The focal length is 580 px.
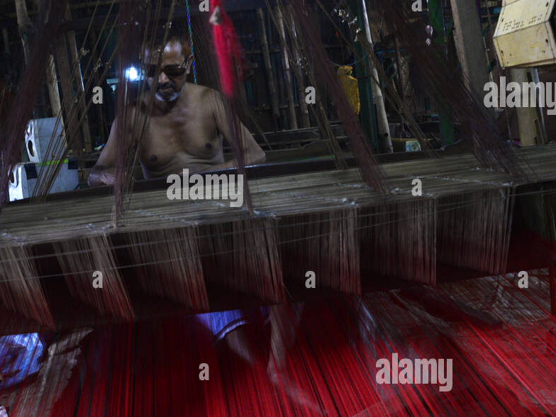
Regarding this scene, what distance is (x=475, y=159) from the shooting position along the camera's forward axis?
231 cm

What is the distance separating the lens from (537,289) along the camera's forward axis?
81.4 inches

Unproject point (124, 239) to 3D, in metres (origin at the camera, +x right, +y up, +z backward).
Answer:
(-0.45, -0.09, -1.66)

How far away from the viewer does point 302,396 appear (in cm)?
163

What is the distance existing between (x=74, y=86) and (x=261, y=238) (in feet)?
3.55

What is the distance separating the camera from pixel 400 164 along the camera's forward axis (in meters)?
2.43

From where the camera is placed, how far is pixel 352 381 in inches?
66.3

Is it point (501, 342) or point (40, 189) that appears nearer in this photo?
point (501, 342)

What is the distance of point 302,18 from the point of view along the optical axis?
6.05 ft

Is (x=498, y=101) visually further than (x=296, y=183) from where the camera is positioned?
Yes

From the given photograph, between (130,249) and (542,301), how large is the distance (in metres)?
1.37

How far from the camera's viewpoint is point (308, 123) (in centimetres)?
1229

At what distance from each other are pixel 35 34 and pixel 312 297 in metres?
1.18

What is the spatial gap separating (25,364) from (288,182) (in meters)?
1.15

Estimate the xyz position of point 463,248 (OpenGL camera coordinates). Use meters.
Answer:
(0.63, -0.14, -2.07)

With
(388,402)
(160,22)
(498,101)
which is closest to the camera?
(388,402)

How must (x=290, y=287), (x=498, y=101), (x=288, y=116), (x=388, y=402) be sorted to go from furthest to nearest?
(x=288, y=116), (x=498, y=101), (x=290, y=287), (x=388, y=402)

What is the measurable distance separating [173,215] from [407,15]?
109 cm

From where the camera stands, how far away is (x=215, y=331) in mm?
1947

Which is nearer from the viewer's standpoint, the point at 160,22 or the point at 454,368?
the point at 454,368

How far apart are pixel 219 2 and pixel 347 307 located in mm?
1063

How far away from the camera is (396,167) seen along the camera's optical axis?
7.80ft

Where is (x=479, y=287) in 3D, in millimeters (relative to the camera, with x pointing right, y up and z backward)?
(693, -277, -2115)
